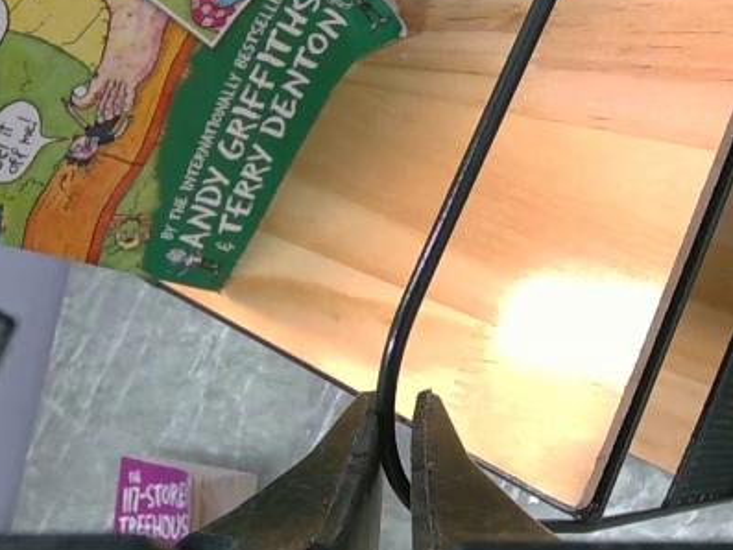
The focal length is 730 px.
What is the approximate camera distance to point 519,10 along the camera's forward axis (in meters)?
0.22

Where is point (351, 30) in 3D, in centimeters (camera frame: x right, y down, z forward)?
(-0.5, -8.2, 24.9)

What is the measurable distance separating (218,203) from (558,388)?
5.49 inches

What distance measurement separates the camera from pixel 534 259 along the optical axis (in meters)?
0.20

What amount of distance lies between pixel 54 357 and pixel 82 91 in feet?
1.77

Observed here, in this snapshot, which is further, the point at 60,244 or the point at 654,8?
the point at 60,244

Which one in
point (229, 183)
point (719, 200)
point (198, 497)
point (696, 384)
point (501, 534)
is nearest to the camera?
point (501, 534)

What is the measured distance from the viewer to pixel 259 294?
0.27 meters

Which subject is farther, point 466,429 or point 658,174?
point 466,429

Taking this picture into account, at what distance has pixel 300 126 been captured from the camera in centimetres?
26.5

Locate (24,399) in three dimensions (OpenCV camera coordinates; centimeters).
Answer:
(-32.8, 12.1, 71.6)

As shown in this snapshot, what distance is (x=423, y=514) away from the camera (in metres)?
0.08

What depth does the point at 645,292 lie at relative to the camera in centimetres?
17.7

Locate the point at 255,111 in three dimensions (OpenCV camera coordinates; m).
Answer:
(-0.037, -0.055, 0.251)

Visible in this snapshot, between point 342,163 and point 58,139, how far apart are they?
3.50 inches

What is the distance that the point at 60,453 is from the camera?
2.170 ft

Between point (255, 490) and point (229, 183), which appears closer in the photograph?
point (229, 183)

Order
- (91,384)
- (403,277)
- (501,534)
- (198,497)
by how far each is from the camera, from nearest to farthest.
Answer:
(501,534) < (403,277) < (198,497) < (91,384)

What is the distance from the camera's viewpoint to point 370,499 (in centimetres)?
9.9

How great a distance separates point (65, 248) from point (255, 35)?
0.09 metres

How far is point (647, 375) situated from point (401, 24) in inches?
5.59

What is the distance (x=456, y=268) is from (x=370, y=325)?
3.6cm

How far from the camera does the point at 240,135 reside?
0.25 meters
